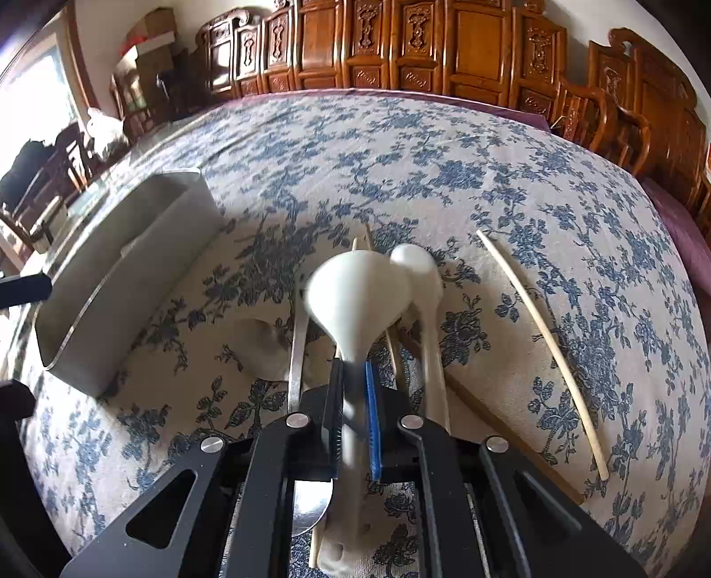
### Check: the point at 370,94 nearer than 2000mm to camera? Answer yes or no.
Yes

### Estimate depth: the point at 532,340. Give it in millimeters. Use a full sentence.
The distance from the camera to the point at 532,340 is 138mm.

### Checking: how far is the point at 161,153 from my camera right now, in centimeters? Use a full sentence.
The point at 161,153 sits 44.9cm from the camera.

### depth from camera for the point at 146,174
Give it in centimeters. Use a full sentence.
The estimated depth of the point at 146,174 from the camera is 38.3cm.

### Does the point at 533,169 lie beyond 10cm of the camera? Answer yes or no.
Yes

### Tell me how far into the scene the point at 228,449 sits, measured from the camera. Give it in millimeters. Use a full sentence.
Along the camera's viewing axis, the point at 228,449 is 61mm out.

